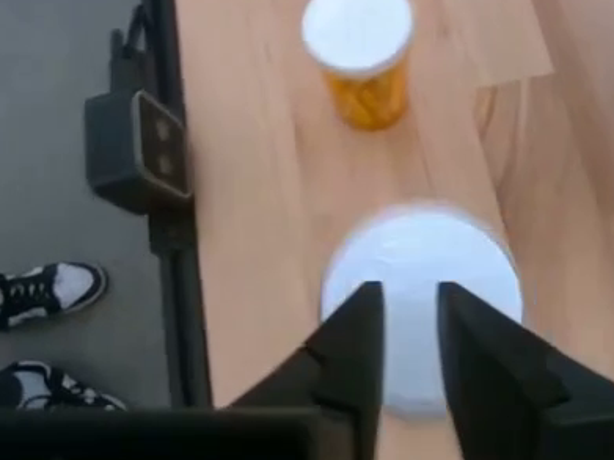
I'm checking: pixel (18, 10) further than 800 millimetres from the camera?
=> yes
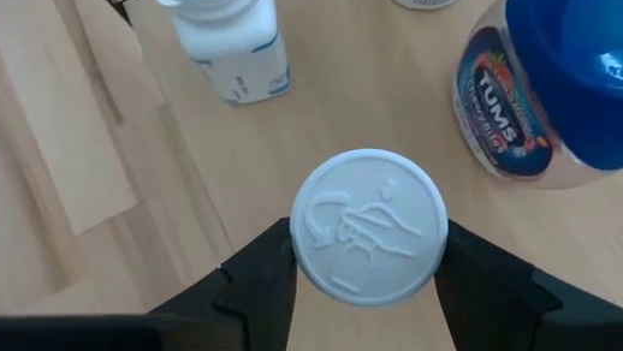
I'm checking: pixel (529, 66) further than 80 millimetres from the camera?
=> yes
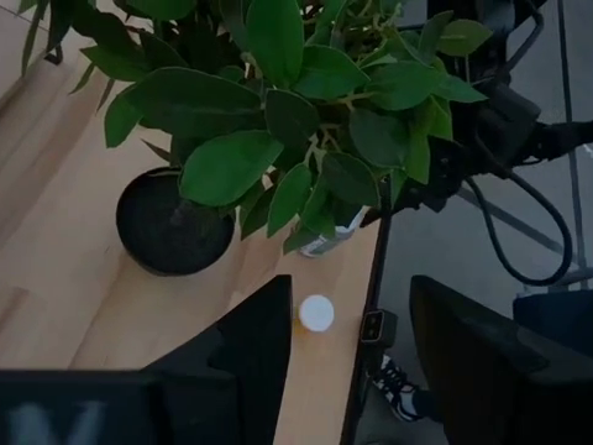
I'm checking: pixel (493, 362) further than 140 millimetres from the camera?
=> no
